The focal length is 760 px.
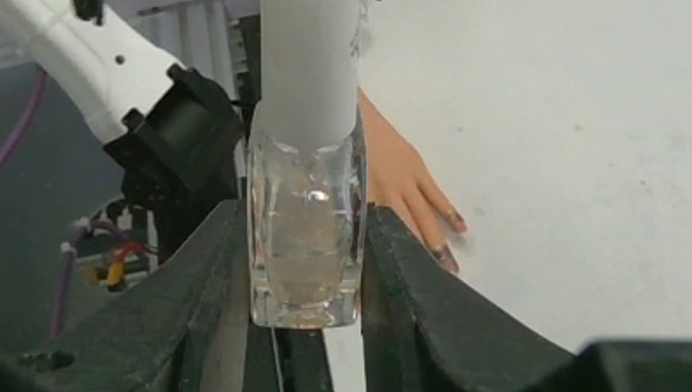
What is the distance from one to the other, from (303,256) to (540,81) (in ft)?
1.949

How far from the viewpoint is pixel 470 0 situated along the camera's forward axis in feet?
2.497

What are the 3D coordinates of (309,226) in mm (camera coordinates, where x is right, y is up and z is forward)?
(-6, -5, 129)

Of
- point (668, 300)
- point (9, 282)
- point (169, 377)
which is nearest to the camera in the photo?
point (169, 377)

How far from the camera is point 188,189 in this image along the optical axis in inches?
20.01

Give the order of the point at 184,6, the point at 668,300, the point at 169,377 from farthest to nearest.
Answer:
the point at 184,6 → the point at 668,300 → the point at 169,377

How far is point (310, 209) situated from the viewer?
129mm

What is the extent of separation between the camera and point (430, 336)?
0.083 metres

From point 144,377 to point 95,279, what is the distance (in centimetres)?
56.8

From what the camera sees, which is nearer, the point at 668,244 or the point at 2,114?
the point at 668,244

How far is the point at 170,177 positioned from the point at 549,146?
0.317 m

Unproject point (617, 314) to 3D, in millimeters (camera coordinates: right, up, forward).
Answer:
(189, -81, 545)

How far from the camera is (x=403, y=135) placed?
66.4cm

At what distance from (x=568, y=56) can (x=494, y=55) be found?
6.6 cm

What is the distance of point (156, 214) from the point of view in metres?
0.558

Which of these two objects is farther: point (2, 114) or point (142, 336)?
point (2, 114)

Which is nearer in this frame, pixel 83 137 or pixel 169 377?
pixel 169 377

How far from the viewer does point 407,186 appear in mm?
591

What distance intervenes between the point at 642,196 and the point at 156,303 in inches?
22.28

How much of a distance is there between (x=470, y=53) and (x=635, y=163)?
185mm

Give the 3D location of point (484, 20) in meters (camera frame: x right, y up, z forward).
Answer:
(0.135, 0.174, 0.739)

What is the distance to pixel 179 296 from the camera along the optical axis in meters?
0.096

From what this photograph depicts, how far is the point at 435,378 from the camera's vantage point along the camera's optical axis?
0.230ft
